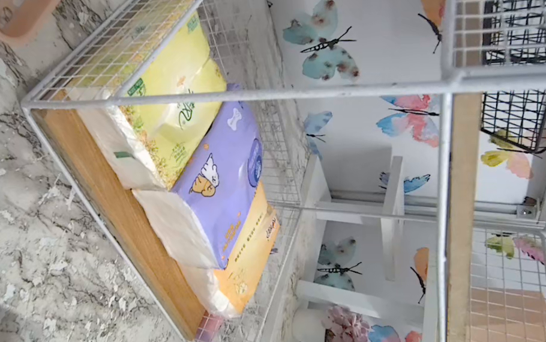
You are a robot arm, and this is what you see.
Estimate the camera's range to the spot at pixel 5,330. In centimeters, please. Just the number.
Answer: 23.6
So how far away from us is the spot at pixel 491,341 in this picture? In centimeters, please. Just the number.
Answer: 61.6
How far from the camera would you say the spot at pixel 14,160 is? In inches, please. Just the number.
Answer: 9.2
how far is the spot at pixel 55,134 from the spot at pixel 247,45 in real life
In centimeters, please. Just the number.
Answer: 33.7
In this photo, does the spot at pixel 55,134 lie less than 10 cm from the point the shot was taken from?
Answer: no
